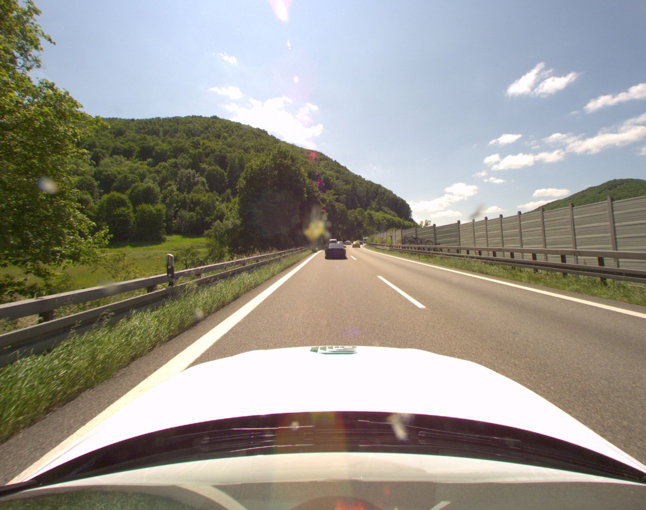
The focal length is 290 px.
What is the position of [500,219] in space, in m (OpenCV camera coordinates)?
(12.85, -2.52, 20.20)

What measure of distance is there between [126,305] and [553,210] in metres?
19.4

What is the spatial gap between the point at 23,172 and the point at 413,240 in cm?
3419

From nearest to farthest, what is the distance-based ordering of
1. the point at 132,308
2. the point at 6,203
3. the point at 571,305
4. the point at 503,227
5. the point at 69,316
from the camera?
the point at 69,316 → the point at 132,308 → the point at 6,203 → the point at 571,305 → the point at 503,227

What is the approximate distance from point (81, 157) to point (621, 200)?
18961 mm

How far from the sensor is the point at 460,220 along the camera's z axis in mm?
26922

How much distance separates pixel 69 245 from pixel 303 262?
1409 cm

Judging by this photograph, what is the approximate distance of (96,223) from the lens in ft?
22.3

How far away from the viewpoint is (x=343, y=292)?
27.9 ft

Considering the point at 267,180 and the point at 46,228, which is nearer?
the point at 46,228

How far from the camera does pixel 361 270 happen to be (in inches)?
584

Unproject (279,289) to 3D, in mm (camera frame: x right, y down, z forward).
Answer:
(-1349, 1059, 9184)

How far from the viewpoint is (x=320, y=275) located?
42.1 feet

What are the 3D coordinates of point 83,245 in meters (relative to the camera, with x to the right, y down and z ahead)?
(-6.37, -0.26, 7.77)

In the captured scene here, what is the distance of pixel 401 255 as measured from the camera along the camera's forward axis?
94.5 feet

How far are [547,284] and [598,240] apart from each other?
6895mm

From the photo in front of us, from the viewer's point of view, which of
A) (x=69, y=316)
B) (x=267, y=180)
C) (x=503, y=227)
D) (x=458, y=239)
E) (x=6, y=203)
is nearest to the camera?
(x=69, y=316)

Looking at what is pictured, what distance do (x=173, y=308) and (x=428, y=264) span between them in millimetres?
15625

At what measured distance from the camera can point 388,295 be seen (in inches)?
314

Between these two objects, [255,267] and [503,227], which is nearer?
[255,267]

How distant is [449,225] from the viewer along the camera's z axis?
1122 inches

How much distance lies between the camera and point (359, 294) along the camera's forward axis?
798 cm
